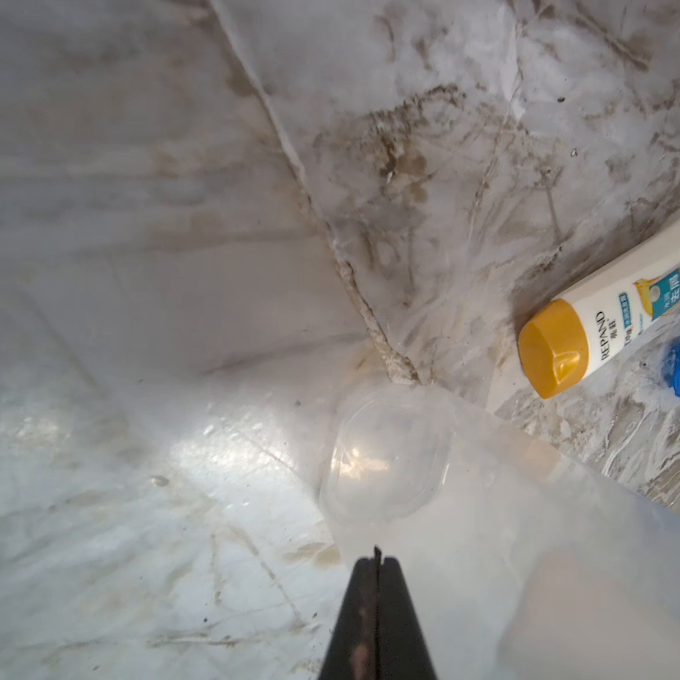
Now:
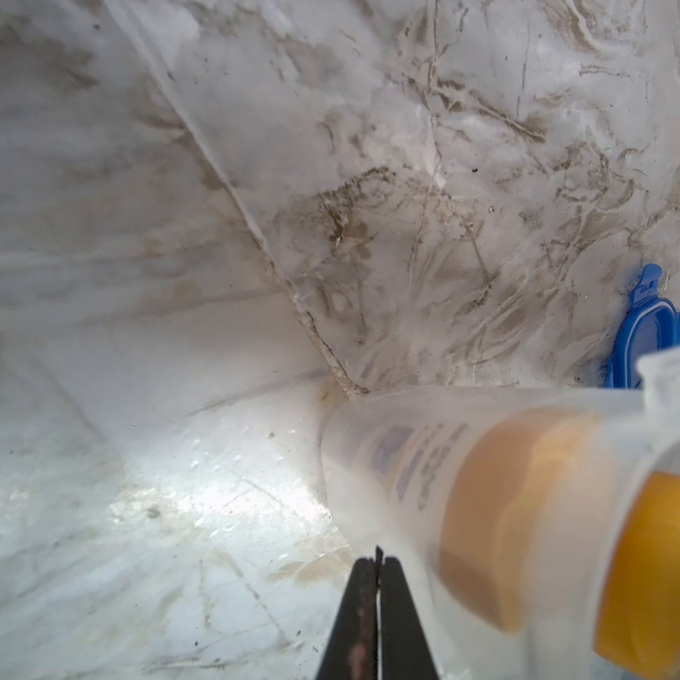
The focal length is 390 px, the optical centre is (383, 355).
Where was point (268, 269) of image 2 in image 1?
[304, 205]
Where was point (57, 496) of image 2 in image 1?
[52, 455]
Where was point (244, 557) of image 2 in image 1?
[261, 534]
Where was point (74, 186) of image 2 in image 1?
[67, 74]
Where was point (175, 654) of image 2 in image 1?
[183, 629]
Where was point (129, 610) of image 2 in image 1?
[134, 581]
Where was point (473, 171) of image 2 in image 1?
[559, 101]
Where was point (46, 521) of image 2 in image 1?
[40, 482]
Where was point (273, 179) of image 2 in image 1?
[316, 89]
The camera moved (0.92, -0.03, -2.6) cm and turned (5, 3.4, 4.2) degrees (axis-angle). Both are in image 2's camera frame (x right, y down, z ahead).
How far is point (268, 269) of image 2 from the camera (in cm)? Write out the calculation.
In image 1: (304, 205)
Lens distortion: small, but non-square pixels can throw off triangulation
Depth by eye: about 15.2 cm
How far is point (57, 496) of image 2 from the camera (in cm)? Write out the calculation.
In image 1: (52, 455)
Lens distortion: small, but non-square pixels can throw off triangulation
Depth by eye: about 12.9 cm
